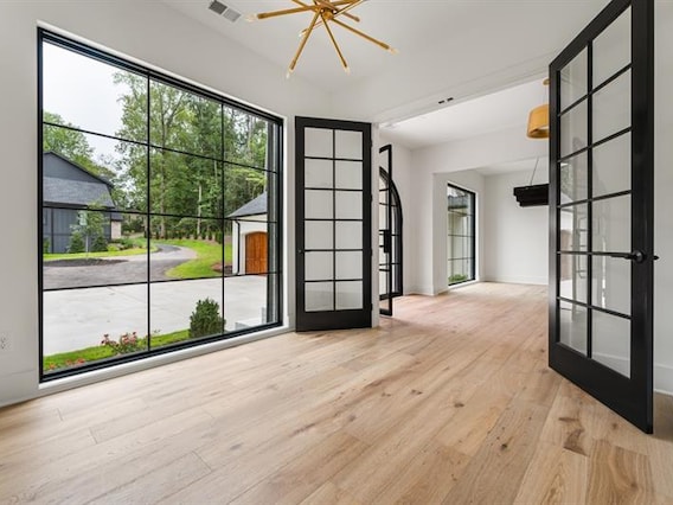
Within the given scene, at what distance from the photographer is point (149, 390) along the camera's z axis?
208 cm

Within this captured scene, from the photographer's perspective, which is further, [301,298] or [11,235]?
[301,298]

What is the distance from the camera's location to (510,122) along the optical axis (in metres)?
5.43

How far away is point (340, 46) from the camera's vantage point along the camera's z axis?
3.22 m

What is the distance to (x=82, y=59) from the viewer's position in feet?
7.52

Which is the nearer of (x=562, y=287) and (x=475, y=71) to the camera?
(x=562, y=287)

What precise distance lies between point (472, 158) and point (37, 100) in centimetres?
608

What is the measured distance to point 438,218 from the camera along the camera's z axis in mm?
6539

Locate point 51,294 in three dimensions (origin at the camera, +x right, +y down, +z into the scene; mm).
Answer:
(-1936, 286, 2169)

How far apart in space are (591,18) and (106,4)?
3.43 m

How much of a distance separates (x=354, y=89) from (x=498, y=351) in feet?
10.7

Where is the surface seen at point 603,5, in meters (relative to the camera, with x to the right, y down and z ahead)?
(1.84, -1.70, 2.22)

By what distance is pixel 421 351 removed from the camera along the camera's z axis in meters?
2.88

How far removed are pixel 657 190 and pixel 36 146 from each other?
390 centimetres

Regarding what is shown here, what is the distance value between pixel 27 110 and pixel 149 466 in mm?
2169

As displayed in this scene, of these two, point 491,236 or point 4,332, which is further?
point 491,236

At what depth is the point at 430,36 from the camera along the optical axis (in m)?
3.07

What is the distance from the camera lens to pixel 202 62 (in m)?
2.83

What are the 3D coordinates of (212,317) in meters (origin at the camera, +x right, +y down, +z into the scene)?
(-1.18, 0.62, 3.06)

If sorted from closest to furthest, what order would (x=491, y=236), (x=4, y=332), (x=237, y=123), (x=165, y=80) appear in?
1. (x=4, y=332)
2. (x=165, y=80)
3. (x=237, y=123)
4. (x=491, y=236)

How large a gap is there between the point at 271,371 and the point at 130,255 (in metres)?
1.42

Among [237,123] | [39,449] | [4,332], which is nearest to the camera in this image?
[39,449]

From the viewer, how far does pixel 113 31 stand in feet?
7.55
